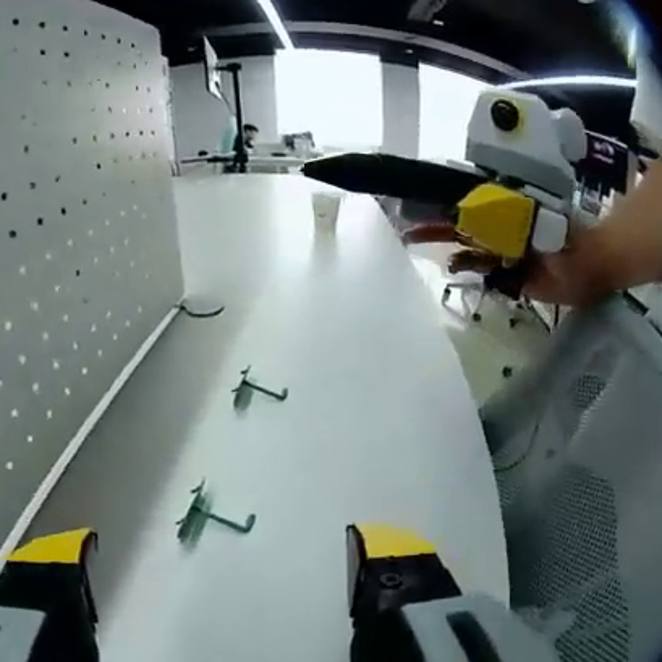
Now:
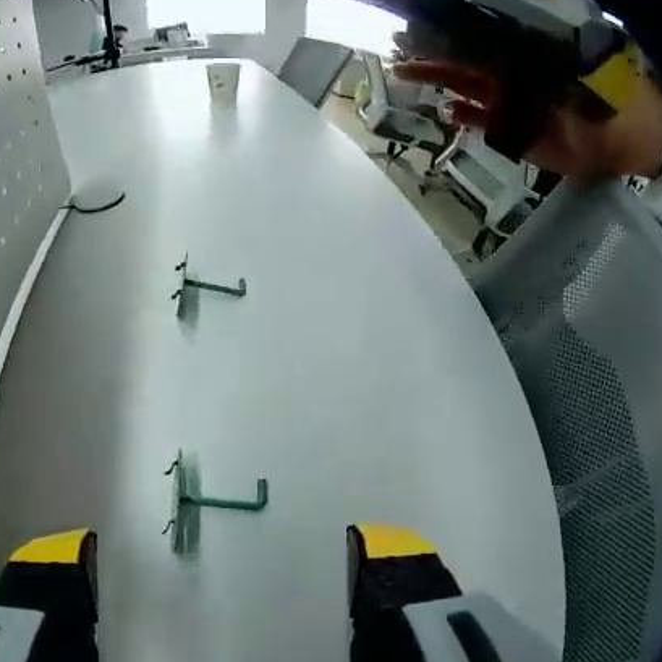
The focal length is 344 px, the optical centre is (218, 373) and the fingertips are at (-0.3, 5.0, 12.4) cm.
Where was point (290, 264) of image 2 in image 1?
[329, 383]
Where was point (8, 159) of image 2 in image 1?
[130, 239]
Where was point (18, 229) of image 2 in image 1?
[129, 314]
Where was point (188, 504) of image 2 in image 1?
[197, 512]
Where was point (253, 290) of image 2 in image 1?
[293, 397]
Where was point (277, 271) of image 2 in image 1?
[321, 385]
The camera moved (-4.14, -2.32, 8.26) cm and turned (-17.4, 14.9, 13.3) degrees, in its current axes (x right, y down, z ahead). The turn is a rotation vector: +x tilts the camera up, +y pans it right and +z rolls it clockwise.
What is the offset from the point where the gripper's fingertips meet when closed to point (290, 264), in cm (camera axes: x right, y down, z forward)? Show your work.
Same point in image 1: (329, 383)
Lens distortion: small
With the camera's turn undone = (329, 383) rotated by (17.4, -14.9, -13.3) degrees = (226, 263)
Parallax in x = 226 − 290 = -64 px
Pixels from centre = 226 − 218 = 8 px
Depth = (focal length × move right − pixels from centre × move ahead) / parallax = (344 × (-4.14) − 8 × 8.26) / (-64) = (-1424.16 − 66.08) / (-64) = -1490.24 / (-64) = 23.3 cm
Right of the camera ≈ 5.1 cm
Down from the camera ≈ -7.7 cm
Offset = (right, down, depth) − fingertips = (5.1, -7.7, 23.3) − (-0.3, 5.0, 12.4) = (5.4, -12.7, 10.9) cm
Between the fingers? no
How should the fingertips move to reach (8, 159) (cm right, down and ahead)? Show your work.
Same point in image 1: (130, 239)
Lens distortion: too large to triangulate
Depth ≈ 17.1 cm
Right of the camera ≈ -14.6 cm
Down from the camera ≈ -14.9 cm
Offset = (right, down, depth) − fingertips = (-14.6, -14.9, 17.1) − (-0.3, 5.0, 12.4) = (-14.3, -19.9, 4.7) cm
Between the fingers? no
